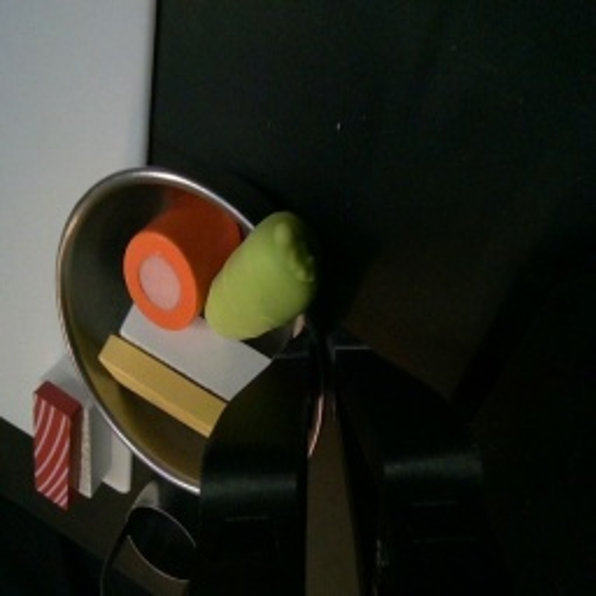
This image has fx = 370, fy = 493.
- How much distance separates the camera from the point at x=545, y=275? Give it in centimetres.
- Maybe 13.3 centimetres.
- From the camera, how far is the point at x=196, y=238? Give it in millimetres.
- The depth is 140 millimetres.
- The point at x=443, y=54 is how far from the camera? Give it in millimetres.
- 125 millimetres from the camera.
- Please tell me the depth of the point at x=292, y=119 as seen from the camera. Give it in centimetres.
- 14.7 centimetres or so.
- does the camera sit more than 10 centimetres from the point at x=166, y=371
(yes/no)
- Yes.
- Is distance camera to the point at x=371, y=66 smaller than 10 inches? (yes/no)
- Yes.
